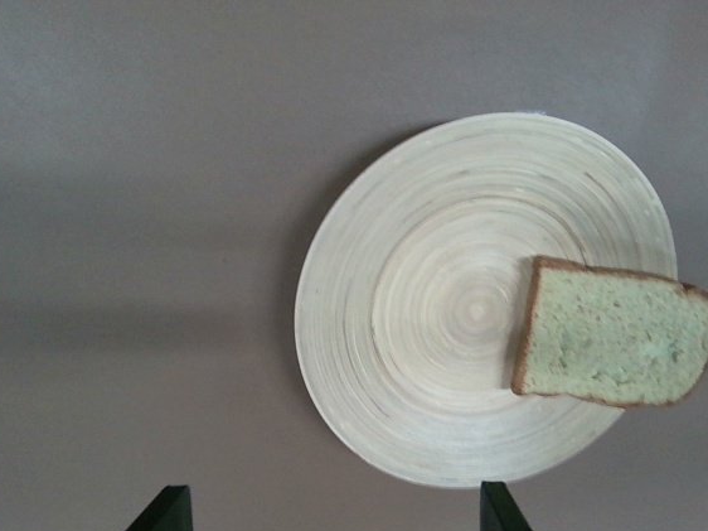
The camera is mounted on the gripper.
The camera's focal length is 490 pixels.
(1) does the gripper need to shift left to line up with the bread at pixel <612, 337>
[1] Yes
[2] No
Solution: [2]
(2) To center the plate at pixel <417, 271> on the gripper's axis, what sideways and vertical motion is required?
[1] left 2 in, down 3 in
[2] right 2 in, up 3 in
[3] right 2 in, down 3 in
[4] left 2 in, up 3 in
Solution: [2]
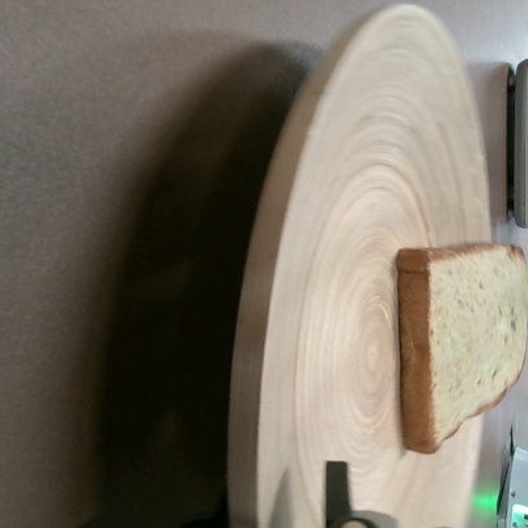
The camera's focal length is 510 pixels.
(3) does the gripper need to shift left to line up with the bread at pixel <462, 294>
[1] Yes
[2] No
Solution: [2]
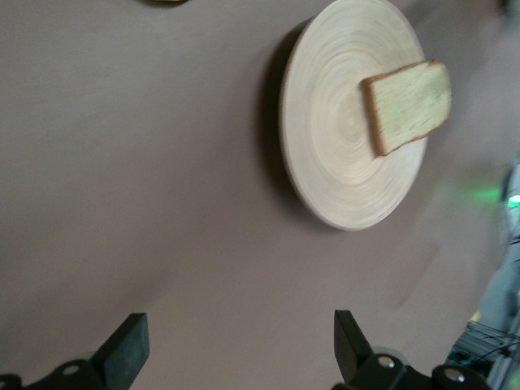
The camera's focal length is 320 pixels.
(4) does the gripper need to shift left to line up with the bread at pixel <407, 99>
[1] Yes
[2] No
Solution: [2]
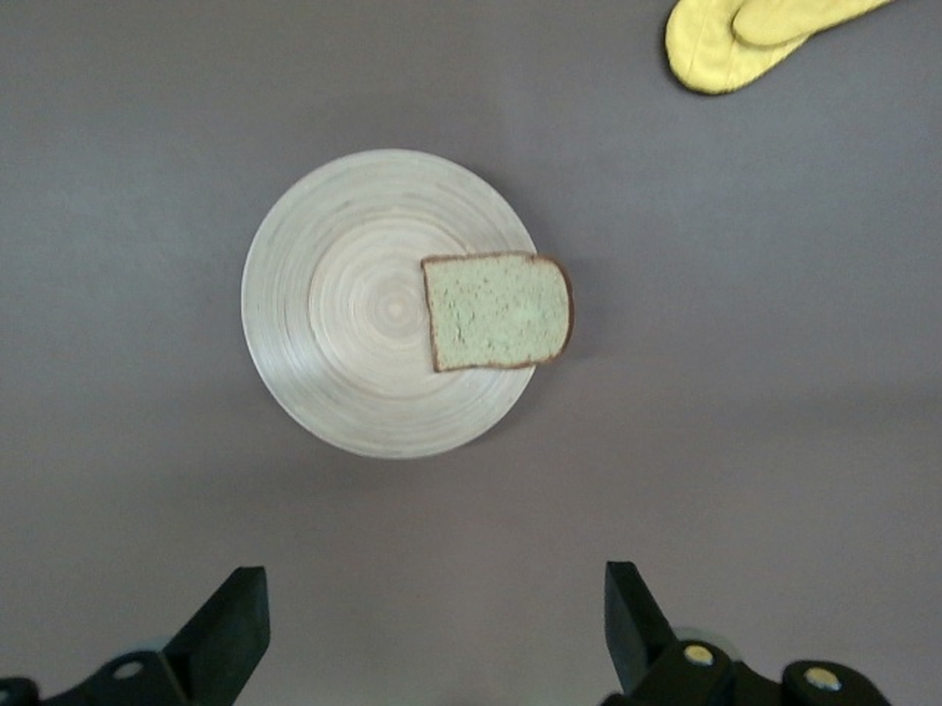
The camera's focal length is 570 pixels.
(5) does the gripper need to shift left to line up with the bread at pixel <498, 305>
[1] Yes
[2] No
Solution: [2]
